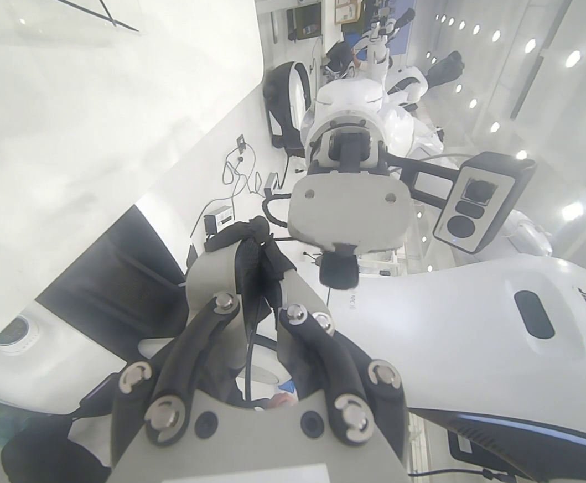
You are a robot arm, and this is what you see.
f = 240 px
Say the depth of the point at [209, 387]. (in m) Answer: 0.073 meters
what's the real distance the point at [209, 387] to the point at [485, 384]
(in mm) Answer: 395 millimeters
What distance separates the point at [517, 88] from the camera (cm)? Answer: 471.0 centimeters
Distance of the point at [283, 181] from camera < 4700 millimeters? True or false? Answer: true
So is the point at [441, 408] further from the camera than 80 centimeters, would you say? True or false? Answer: false
